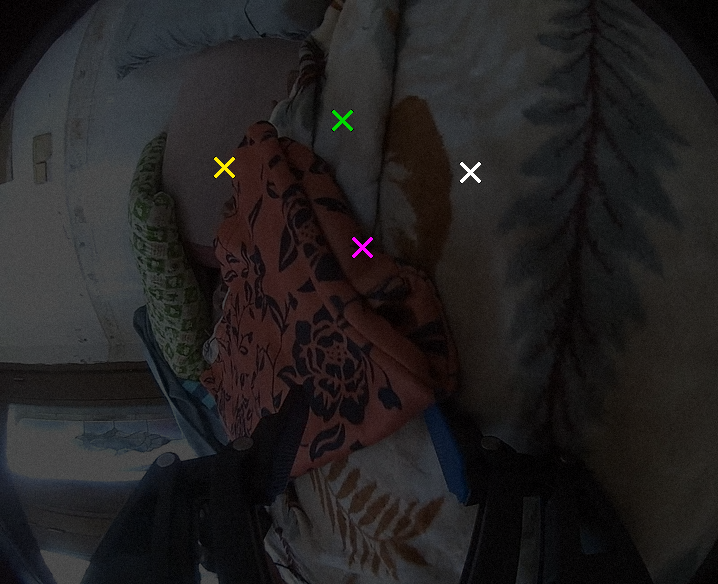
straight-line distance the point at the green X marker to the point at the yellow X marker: 345 millimeters
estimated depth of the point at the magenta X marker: 124 millimeters
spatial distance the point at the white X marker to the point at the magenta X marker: 59 millimeters
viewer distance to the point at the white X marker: 92 millimeters
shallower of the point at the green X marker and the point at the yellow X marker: the point at the green X marker
